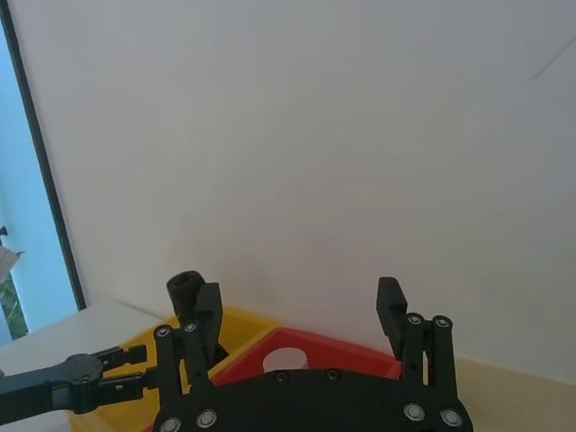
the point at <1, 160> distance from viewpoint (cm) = 132.3
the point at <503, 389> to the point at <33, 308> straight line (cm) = 161.2
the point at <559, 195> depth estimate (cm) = 30.7
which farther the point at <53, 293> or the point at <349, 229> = point at <53, 293>
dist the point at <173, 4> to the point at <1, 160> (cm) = 119.8
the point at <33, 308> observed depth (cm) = 142.7
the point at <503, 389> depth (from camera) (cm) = 36.3
